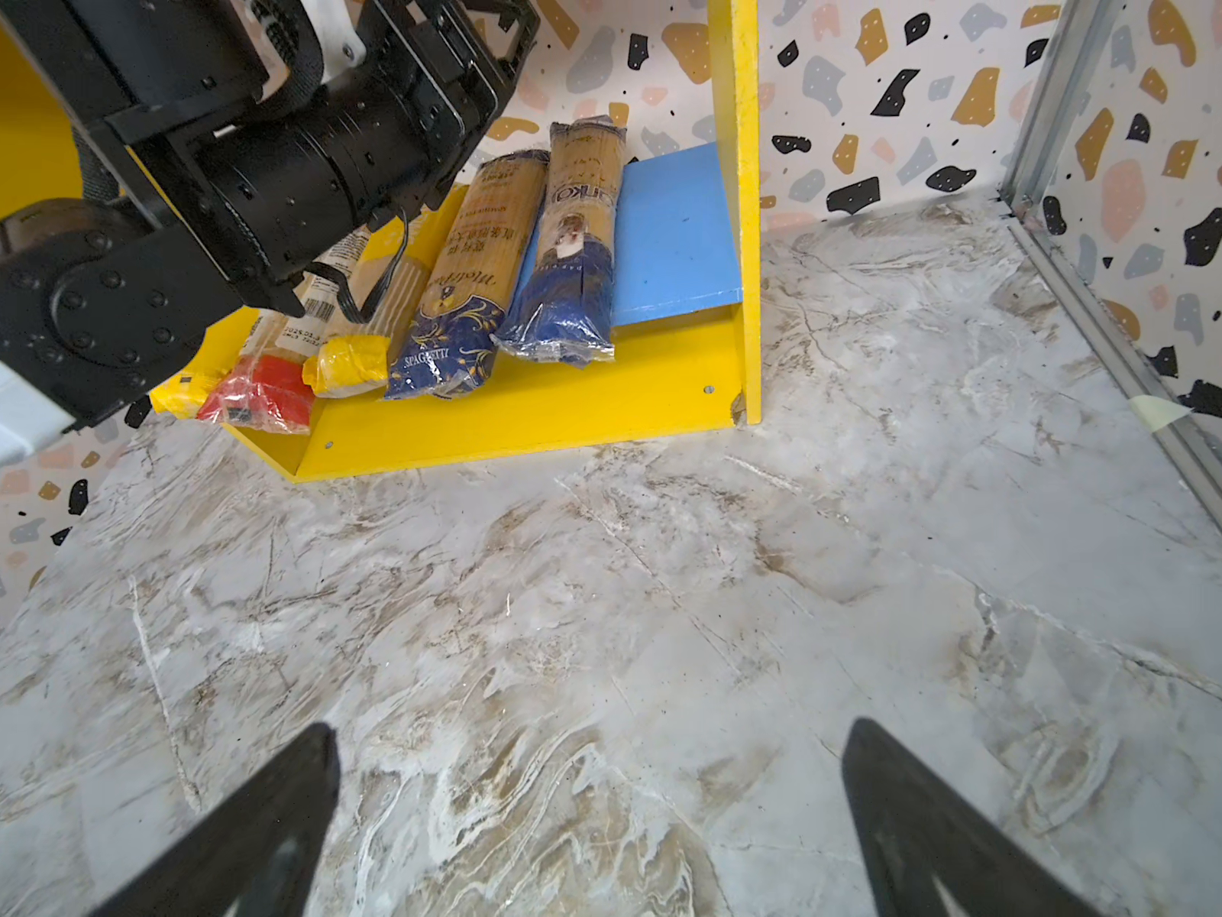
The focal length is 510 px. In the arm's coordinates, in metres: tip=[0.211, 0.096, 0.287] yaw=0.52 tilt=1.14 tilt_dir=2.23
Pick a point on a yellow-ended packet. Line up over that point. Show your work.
Yellow-ended packet: pixel (350, 361)
Where the gripper would land: (716, 836)
Offset right in the image ≈ -0.209 m
Offset up in the image ≈ 0.261 m
Image right, in the arm's axes = (cos(yaw), sin(yaw)) = (cos(0.52), sin(0.52)) = (0.868, 0.497)
Image up, in the arm's axes = (-sin(yaw), cos(yaw)) = (-0.497, 0.868)
Move = offset right * image right + offset up * image up = -0.209 * (0.868, 0.497) + 0.261 * (-0.497, 0.868) = (-0.311, 0.123) m
Goal = tip + move = (0.211, 0.096) + (-0.311, 0.123) = (-0.100, 0.219) m
Length of the move = sqrt((-0.311)^2 + 0.123^2) = 0.334 m
Lined up before the move (within 0.02 m)? 0.334 >= 0.02, so no
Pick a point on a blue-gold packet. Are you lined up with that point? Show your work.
Blue-gold packet: pixel (460, 302)
Where the gripper would land: (716, 836)
Offset right in the image ≈ -0.125 m
Offset up in the image ≈ 0.294 m
Image right, in the arm's axes = (cos(yaw), sin(yaw)) = (cos(0.52), sin(0.52)) = (0.868, 0.497)
Image up, in the arm's axes = (-sin(yaw), cos(yaw)) = (-0.497, 0.868)
Move = offset right * image right + offset up * image up = -0.125 * (0.868, 0.497) + 0.294 * (-0.497, 0.868) = (-0.255, 0.193) m
Goal = tip + move = (0.211, 0.096) + (-0.255, 0.193) = (-0.044, 0.289) m
Length of the move = sqrt((-0.255)^2 + 0.193^2) = 0.320 m
Lined up (within 0.02 m)? 0.320 >= 0.02, so no
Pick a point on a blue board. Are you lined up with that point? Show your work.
Blue board: pixel (670, 230)
Where the gripper would land: (716, 836)
Offset right in the image ≈ 0.031 m (as if seen from straight overhead; perspective puts the point's pixel left of the landing spot)
Offset up in the image ≈ 0.366 m
Image right, in the arm's axes = (cos(yaw), sin(yaw)) = (cos(0.52), sin(0.52)) = (0.868, 0.497)
Image up, in the arm's axes = (-sin(yaw), cos(yaw)) = (-0.497, 0.868)
Move = offset right * image right + offset up * image up = 0.031 * (0.868, 0.497) + 0.366 * (-0.497, 0.868) = (-0.155, 0.333) m
Goal = tip + move = (0.211, 0.096) + (-0.155, 0.333) = (0.056, 0.429) m
Length of the move = sqrt((-0.155)^2 + 0.333^2) = 0.367 m
Lined up (within 0.02 m)? 0.367 >= 0.02, so no
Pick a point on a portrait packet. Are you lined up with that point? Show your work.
Portrait packet: pixel (573, 254)
Where the gripper would land: (716, 836)
Offset right in the image ≈ -0.038 m
Offset up in the image ≈ 0.311 m
Image right, in the arm's axes = (cos(yaw), sin(yaw)) = (cos(0.52), sin(0.52)) = (0.868, 0.497)
Image up, in the arm's axes = (-sin(yaw), cos(yaw)) = (-0.497, 0.868)
Move = offset right * image right + offset up * image up = -0.038 * (0.868, 0.497) + 0.311 * (-0.497, 0.868) = (-0.188, 0.251) m
Goal = tip + move = (0.211, 0.096) + (-0.188, 0.251) = (0.023, 0.347) m
Length of the move = sqrt((-0.188)^2 + 0.251^2) = 0.314 m
Lined up (within 0.02 m)? 0.314 >= 0.02, so no
